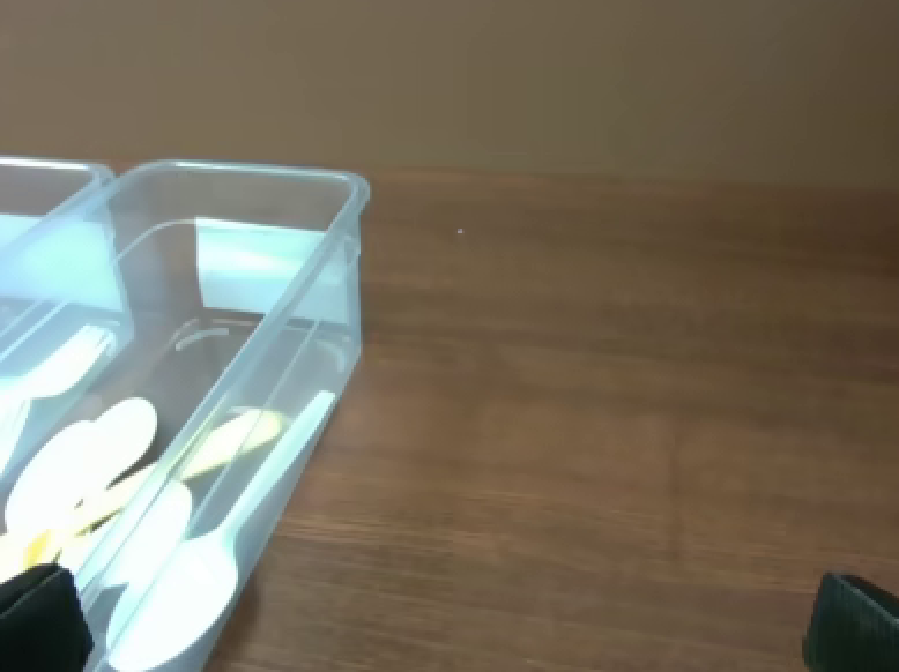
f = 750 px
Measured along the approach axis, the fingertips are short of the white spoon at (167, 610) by 13.0 centimetres.
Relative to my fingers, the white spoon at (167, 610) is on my left.
